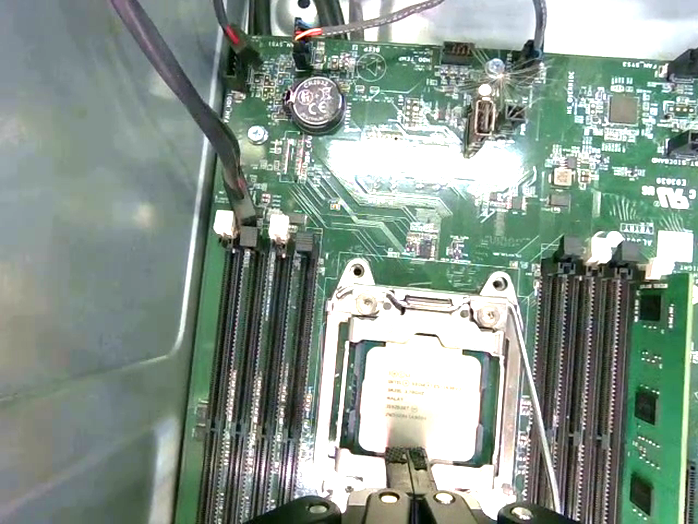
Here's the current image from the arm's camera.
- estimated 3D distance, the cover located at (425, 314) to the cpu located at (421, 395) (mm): 29
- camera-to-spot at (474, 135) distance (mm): 165
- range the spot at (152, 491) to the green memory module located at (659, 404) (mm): 182
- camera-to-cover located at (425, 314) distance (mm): 163
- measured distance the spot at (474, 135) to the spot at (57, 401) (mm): 157
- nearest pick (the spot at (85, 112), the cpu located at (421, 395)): spot at (85, 112)
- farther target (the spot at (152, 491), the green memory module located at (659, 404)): spot at (152, 491)
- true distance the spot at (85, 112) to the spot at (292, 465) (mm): 136
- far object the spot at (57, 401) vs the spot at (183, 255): spot at (183, 255)
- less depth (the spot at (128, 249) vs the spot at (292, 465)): spot at (128, 249)
